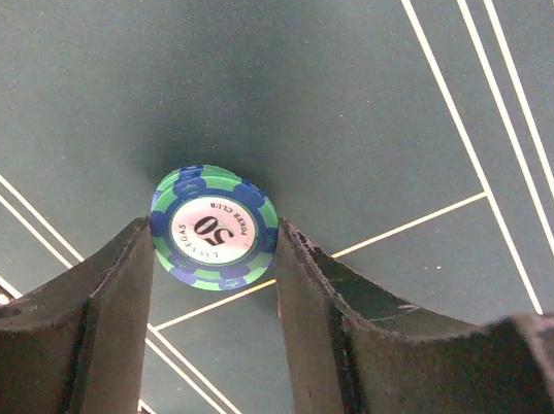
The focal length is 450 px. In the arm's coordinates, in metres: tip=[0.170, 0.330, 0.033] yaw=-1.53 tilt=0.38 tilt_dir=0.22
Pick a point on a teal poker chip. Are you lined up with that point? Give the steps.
Teal poker chip: at (212, 212)
Where the gripper would land: (213, 245)
Error right in the picture ≈ -0.001 m
Error up in the picture ≈ 0.012 m
Picture right, in the arm's axes = (cos(yaw), sin(yaw)) = (cos(-1.53), sin(-1.53)) = (0.041, -0.999)
Picture up, in the arm's axes = (-sin(yaw), cos(yaw)) = (0.999, 0.041)
Move = error right · picture right + error up · picture up = -0.001 · (0.041, -0.999) + 0.012 · (0.999, 0.041) = (0.012, 0.001) m
New position = tip + move = (0.170, 0.330) + (0.012, 0.001) = (0.182, 0.331) m
Distance to move = √(0.012² + 0.001²) = 0.012 m
Lined up (within 0.02 m)? 0.012 < 0.02, so yes
